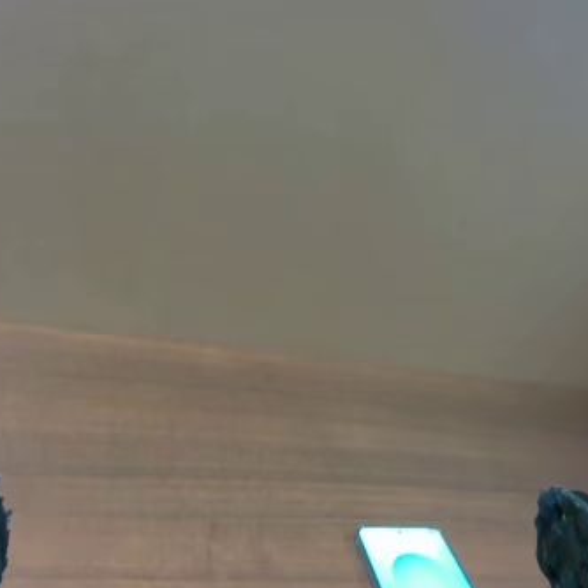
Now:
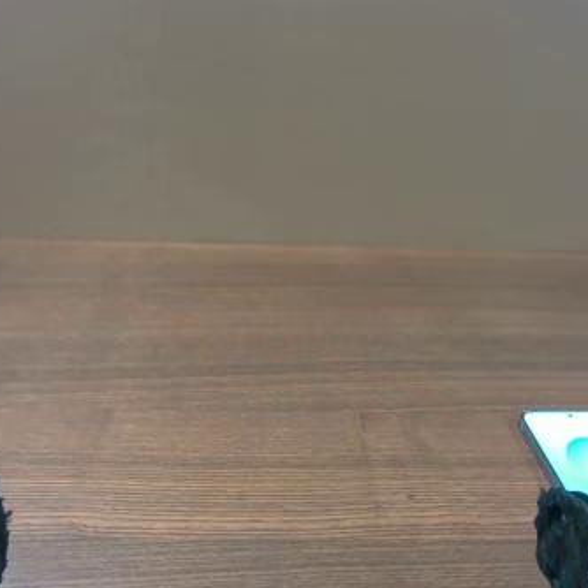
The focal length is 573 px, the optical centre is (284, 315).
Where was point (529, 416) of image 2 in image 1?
[364, 531]
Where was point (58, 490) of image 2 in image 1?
out of view
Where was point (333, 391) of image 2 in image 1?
[186, 499]
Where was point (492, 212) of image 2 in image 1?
[351, 329]
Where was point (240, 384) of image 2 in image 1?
[94, 487]
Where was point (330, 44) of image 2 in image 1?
[218, 166]
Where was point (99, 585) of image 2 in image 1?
out of view
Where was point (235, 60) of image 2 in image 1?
[128, 166]
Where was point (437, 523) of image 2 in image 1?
out of view
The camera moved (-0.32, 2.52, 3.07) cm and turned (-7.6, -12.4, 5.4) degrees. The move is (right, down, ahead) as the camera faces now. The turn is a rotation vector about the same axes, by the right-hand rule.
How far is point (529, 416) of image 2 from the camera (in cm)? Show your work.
Same point in image 1: (364, 531)
Lens distortion: small
With the camera's turn undone = (364, 531) rotated by (7.6, 12.4, -5.4) degrees = (508, 443)
Shift in y = 443 - 416 = 27 px
Pixels from centre = 443 - 315 = 128 px
Depth = (focal length × move down - pixels from centre × move ahead) / shift = (573 × 2.52 - 128 × 3.07) / 27 = (1443.96 - 392.96) / 27 = 1051 / 27 = 38.9 cm
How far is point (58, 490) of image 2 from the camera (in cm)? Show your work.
Same point in image 1: out of view, so can't triangulate
Depth ≈ 31.8 cm
